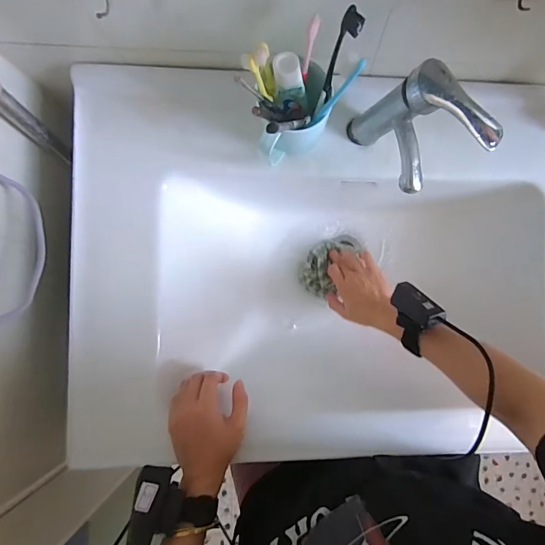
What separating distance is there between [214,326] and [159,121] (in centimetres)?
28.0

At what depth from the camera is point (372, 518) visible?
11.03 inches

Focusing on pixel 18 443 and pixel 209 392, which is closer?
pixel 209 392

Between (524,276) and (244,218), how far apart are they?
0.411 m

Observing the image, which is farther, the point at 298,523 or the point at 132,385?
the point at 132,385

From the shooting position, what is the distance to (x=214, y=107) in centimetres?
50.6

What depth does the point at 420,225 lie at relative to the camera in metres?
0.585

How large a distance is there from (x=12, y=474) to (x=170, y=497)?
0.233 meters

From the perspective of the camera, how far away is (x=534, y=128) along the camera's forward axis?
1.572 ft

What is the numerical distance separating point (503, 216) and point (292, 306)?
13.55 inches

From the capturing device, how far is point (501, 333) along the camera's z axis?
52.6 cm

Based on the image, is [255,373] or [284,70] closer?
[284,70]

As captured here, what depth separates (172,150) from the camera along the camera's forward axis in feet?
1.637

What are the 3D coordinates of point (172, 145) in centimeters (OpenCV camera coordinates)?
(-12.1, -16.0, 49.7)

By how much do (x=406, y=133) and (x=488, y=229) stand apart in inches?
8.83

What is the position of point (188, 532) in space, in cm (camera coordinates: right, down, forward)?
(-8.0, 25.8, 39.0)

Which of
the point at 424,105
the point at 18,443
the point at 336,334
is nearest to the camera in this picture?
the point at 424,105

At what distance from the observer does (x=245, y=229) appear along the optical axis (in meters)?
0.585

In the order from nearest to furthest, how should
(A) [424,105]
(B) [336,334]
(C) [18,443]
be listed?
(A) [424,105], (C) [18,443], (B) [336,334]

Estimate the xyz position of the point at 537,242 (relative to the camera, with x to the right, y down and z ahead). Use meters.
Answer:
(0.360, -0.041, 0.471)

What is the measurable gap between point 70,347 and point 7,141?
25.1 cm

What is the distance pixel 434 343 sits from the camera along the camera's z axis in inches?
18.54

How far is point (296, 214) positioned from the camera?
0.607 m
